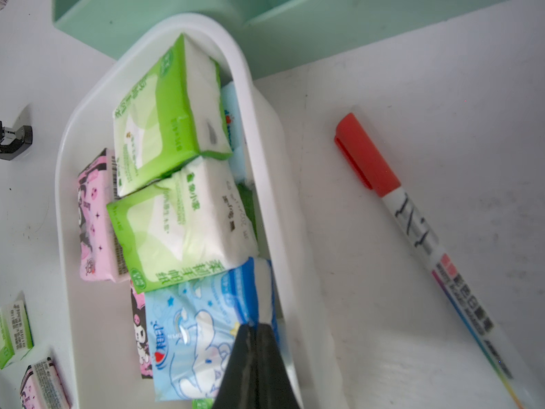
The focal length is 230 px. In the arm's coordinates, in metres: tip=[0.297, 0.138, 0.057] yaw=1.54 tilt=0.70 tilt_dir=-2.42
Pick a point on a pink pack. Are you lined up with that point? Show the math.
Pink pack: pixel (42, 385)
Where the gripper would land if lowered straight down: (291, 297)
Gap right in the picture ≈ -0.312 m
Gap up in the picture ≈ -0.151 m
Picture right, in the arm's axes = (cos(yaw), sin(yaw)) = (cos(1.54), sin(1.54)) = (0.031, 1.000)
Picture up, in the arm's axes = (-sin(yaw), cos(yaw)) = (-1.000, 0.031)
Move = gap right × picture right + gap up × picture up = -0.312 × (0.031, 1.000) + (-0.151) × (-1.000, 0.031) = (0.141, -0.317) m
Target = tip + move = (0.297, 0.138) + (0.141, -0.317) = (0.438, -0.179) m
Distance to move = √(0.141² + (-0.317)²) = 0.347 m
Lined up (within 0.02 m)? 0.347 ≥ 0.02, so no
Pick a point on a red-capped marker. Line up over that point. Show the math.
Red-capped marker: pixel (382, 172)
Where the gripper would land if lowered straight down: (291, 297)
Gap right in the picture ≈ 0.048 m
Gap up in the picture ≈ 0.067 m
Picture right, in the arm's axes = (cos(yaw), sin(yaw)) = (cos(1.54), sin(1.54)) = (0.031, 1.000)
Picture up, in the arm's axes = (-sin(yaw), cos(yaw)) = (-1.000, 0.031)
Move = gap right × picture right + gap up × picture up = 0.048 × (0.031, 1.000) + 0.067 × (-1.000, 0.031) = (-0.066, 0.050) m
Target = tip + move = (0.297, 0.138) + (-0.066, 0.050) = (0.231, 0.188) m
Distance to move = √((-0.066)² + 0.050²) = 0.083 m
Lined up before moving (within 0.02 m)? 0.083 ≥ 0.02, so no
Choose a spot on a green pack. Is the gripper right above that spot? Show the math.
Green pack: pixel (11, 332)
Where the gripper would land if lowered straight down: (291, 297)
Gap right in the picture ≈ -0.418 m
Gap up in the picture ≈ -0.117 m
Picture right, in the arm's axes = (cos(yaw), sin(yaw)) = (cos(1.54), sin(1.54)) = (0.031, 1.000)
Picture up, in the arm's axes = (-sin(yaw), cos(yaw)) = (-1.000, 0.031)
Move = gap right × picture right + gap up × picture up = -0.418 × (0.031, 1.000) + (-0.117) × (-1.000, 0.031) = (0.104, -0.422) m
Target = tip + move = (0.297, 0.138) + (0.104, -0.422) = (0.401, -0.284) m
Distance to move = √(0.104² + (-0.422)²) = 0.435 m
Lined up (within 0.02 m)? 0.435 ≥ 0.02, so no
